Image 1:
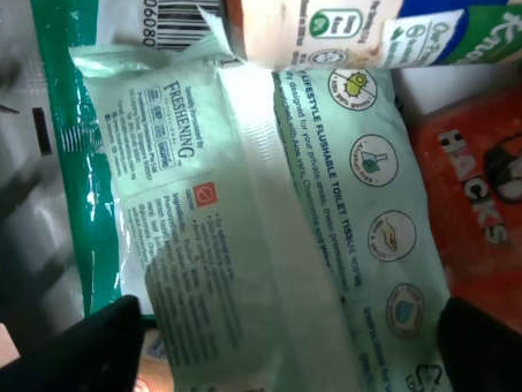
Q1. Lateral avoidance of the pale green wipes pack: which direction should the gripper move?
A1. left

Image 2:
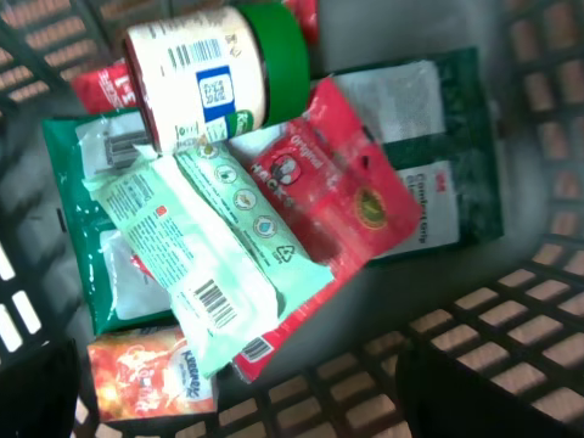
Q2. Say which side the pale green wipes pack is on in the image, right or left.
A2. left

